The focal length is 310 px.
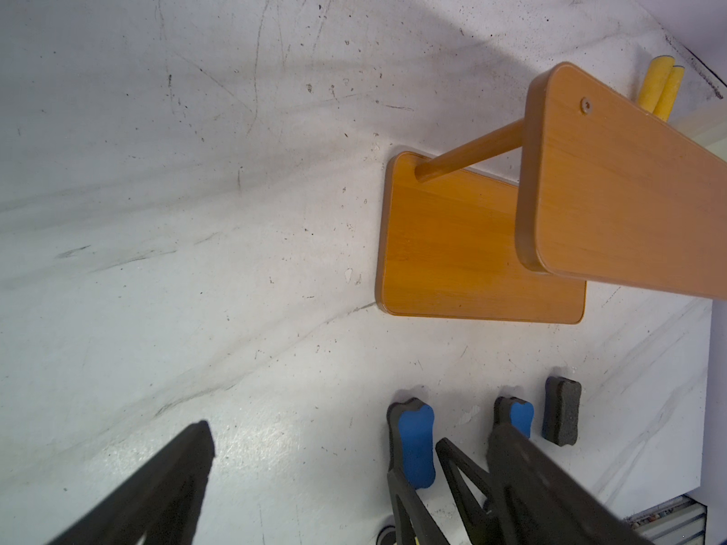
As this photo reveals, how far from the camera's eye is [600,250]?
0.165 meters

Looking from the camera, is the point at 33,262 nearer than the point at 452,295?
Yes

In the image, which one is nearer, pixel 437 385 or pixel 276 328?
pixel 276 328

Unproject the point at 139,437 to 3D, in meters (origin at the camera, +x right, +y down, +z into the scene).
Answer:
(-0.146, 0.100, 0.196)

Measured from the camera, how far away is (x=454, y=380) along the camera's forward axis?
1.026 ft

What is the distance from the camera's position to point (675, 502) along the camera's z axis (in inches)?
22.08

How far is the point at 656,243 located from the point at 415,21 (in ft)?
0.838

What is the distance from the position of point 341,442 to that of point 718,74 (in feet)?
2.851

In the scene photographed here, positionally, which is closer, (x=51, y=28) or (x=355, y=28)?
(x=51, y=28)

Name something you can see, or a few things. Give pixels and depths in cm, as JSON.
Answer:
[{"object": "shelf", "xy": [469, 245], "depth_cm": 30.4}]

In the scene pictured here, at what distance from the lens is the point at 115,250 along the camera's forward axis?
188mm

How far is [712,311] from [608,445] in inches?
14.69

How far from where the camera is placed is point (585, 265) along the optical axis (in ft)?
0.522

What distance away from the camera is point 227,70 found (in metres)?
0.213

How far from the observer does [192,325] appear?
20.8 centimetres

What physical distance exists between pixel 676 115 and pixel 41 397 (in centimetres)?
82.8

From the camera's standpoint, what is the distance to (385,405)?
27.8 centimetres

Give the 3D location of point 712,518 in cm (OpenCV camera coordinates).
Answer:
(64.6, 42.7, 59.2)
